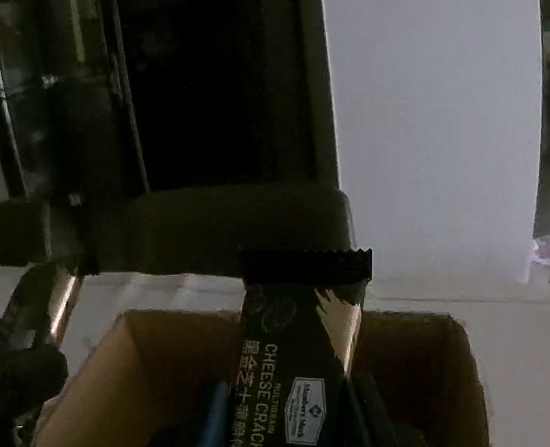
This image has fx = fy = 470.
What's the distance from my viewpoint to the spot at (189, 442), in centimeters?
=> I'd say 8.7 centimeters.
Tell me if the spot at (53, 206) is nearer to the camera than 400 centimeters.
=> Yes.
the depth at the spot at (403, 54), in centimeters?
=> I'd estimate 115.3 centimeters.
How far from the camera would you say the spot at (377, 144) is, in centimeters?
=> About 127.1 centimeters from the camera.
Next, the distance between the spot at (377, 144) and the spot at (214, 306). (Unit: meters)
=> I'd say 0.838 meters.
